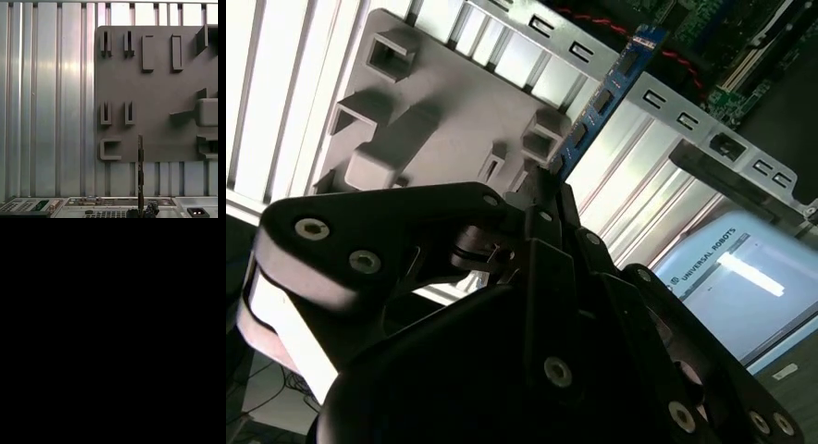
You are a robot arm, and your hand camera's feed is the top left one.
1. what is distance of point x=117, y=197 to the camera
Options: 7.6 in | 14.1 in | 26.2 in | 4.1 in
14.1 in
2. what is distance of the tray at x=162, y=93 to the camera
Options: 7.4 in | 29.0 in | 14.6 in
14.6 in
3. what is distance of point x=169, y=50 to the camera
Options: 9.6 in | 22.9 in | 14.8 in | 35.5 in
14.8 in
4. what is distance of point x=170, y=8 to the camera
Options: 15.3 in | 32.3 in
15.3 in
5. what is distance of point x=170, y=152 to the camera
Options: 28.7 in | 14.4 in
14.4 in
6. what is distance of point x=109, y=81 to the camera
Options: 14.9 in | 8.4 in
14.9 in
